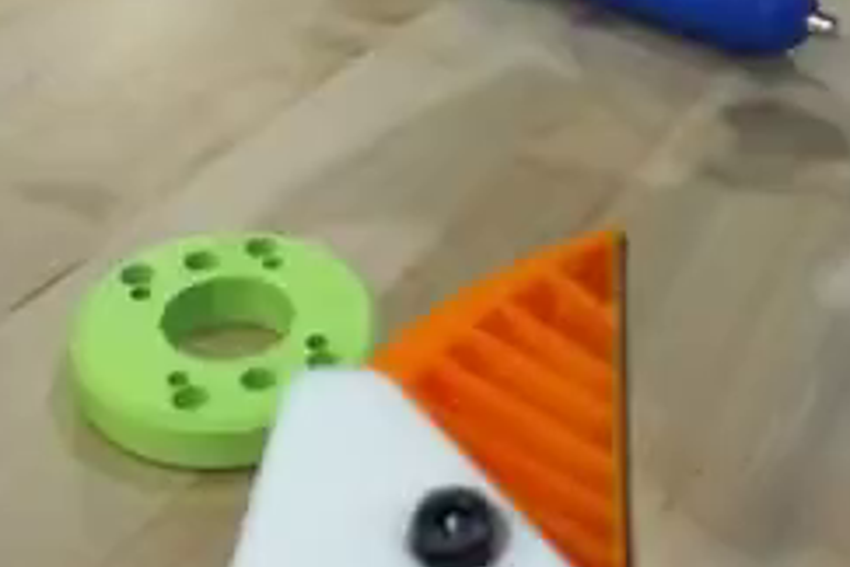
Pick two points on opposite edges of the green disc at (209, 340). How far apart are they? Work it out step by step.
Actual size: about 8.8 cm
Opposite edges: (109, 435), (313, 243)
Apparent size = sqrt((313 - 109)^2 + (435 - 243)^2) = 280 px
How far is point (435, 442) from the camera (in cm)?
14.4
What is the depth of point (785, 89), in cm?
57.8
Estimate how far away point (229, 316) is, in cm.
39.8
